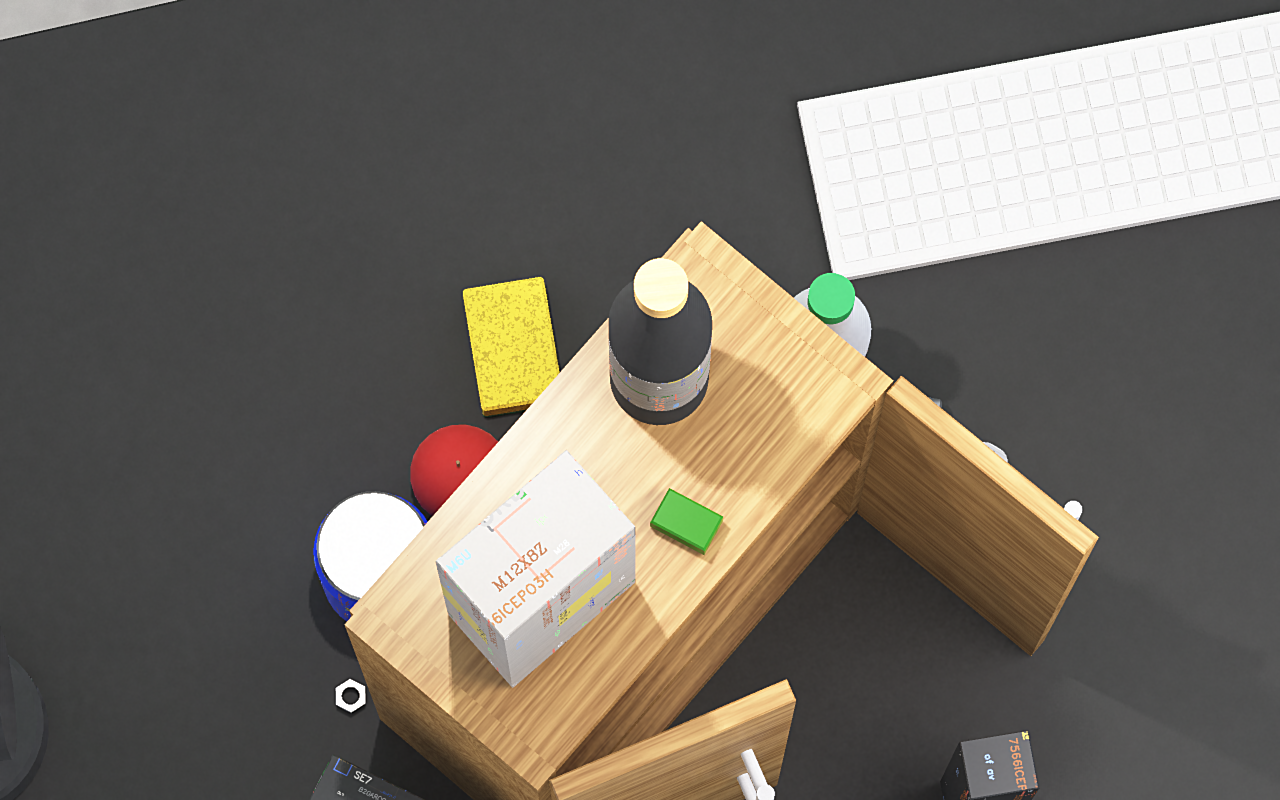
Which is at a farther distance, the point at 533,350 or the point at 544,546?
the point at 533,350

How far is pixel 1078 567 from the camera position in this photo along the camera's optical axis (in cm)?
278.0

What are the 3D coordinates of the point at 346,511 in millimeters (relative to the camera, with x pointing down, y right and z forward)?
(74, -194, 3012)

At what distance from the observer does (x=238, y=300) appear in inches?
124.13

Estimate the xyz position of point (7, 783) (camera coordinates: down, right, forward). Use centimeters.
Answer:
(25.7, -42.3, 304.5)

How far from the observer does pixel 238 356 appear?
3.144 meters

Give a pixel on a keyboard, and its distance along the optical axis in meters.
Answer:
[1047,147], 3.159 meters

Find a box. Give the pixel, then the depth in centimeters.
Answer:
(539, 568), 254.6 centimeters

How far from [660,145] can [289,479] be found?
0.349 metres

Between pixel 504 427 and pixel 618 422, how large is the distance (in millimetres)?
398

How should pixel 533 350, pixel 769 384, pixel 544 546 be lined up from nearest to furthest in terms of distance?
1. pixel 544 546
2. pixel 769 384
3. pixel 533 350

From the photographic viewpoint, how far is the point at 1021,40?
3.194 metres

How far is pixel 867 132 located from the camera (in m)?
3.162

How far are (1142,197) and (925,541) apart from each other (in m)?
0.307

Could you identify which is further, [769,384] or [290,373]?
[290,373]

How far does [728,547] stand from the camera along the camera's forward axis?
272.7cm

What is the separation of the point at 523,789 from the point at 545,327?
46.4cm

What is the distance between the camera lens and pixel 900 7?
3.199m

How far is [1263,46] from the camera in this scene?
3175 mm
